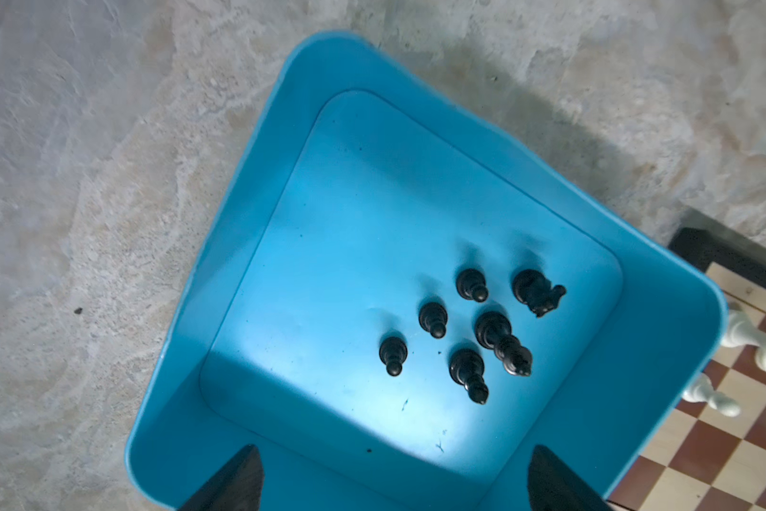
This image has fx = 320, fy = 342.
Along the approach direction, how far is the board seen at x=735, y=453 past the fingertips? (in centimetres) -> 5.7 cm.
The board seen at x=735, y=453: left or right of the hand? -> Right.
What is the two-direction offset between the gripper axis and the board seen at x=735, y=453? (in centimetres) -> 19.5 cm right, 7.7 cm down.
